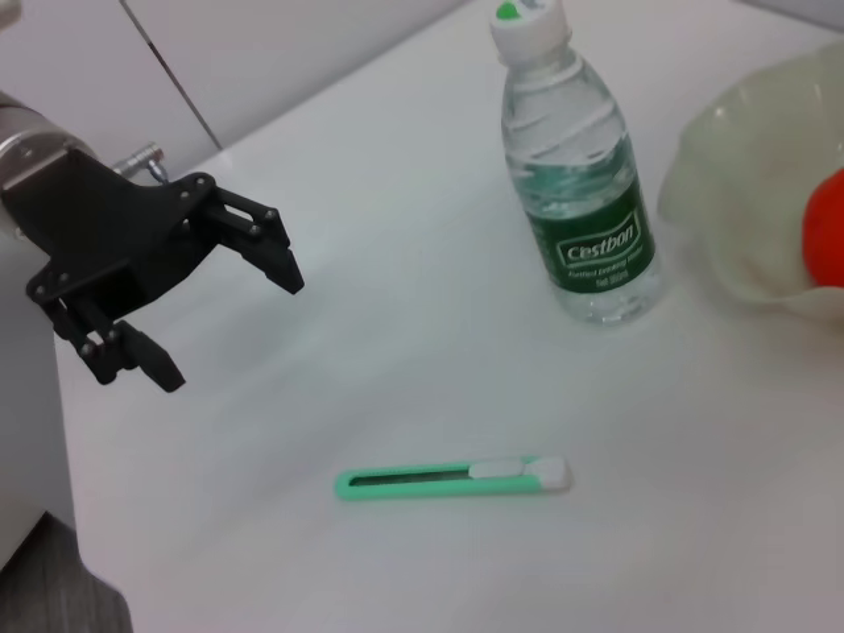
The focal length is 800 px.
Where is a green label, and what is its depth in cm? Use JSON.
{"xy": [596, 251], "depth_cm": 40.2}
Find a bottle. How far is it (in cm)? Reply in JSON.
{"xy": [567, 141], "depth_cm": 37.0}
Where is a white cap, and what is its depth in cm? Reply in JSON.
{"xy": [529, 27], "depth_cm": 33.7}
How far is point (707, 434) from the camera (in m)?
0.38
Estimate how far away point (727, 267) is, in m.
0.39
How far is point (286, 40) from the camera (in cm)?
78.0
